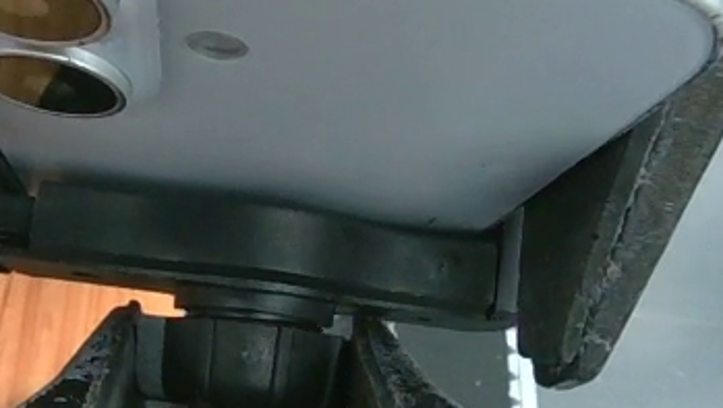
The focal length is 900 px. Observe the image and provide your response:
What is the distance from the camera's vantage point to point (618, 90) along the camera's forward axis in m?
0.083

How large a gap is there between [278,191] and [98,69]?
0.035 metres

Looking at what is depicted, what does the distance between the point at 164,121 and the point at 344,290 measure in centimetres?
3.7

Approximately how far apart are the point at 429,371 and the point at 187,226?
26.9cm

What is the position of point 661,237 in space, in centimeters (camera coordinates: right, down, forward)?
(3.1, 0.4, 9.7)

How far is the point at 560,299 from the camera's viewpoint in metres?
0.102

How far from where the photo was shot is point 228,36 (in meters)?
0.079

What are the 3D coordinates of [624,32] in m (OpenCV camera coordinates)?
(0.021, -0.014, 0.074)

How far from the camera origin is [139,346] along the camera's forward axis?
0.412 ft

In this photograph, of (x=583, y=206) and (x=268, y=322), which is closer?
(x=583, y=206)

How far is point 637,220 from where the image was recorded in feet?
0.314

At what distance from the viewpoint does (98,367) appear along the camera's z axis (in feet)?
0.362

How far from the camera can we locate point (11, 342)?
0.314 metres

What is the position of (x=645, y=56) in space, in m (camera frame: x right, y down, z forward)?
(0.023, -0.012, 0.078)

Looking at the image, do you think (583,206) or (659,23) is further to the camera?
(583,206)

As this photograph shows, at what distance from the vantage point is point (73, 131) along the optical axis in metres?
0.099

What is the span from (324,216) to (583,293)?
0.036 m

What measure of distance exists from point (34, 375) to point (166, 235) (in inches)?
8.90

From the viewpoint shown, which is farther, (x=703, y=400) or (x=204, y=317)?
(x=703, y=400)

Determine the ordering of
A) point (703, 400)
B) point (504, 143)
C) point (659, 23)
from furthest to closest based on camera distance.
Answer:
point (703, 400) > point (504, 143) > point (659, 23)

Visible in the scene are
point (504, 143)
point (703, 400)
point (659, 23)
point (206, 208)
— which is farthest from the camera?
point (703, 400)

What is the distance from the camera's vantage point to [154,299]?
341 millimetres
